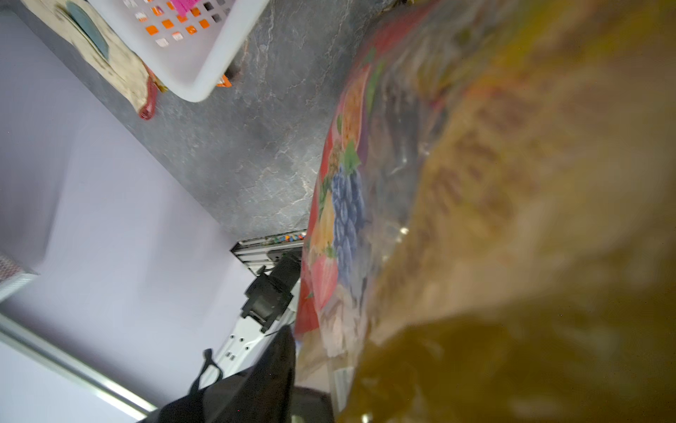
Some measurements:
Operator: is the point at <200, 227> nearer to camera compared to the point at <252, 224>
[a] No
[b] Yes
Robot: a
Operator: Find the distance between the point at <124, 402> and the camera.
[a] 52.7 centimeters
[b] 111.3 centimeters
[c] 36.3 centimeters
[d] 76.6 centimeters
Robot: a
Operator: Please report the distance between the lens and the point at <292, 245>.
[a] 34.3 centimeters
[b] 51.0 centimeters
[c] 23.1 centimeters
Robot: b
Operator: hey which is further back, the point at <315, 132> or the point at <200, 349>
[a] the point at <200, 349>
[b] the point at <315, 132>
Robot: a
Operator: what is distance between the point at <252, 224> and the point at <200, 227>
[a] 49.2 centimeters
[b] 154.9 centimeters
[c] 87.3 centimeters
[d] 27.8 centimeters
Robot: d
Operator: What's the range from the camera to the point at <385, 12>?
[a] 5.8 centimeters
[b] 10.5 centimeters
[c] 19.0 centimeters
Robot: c
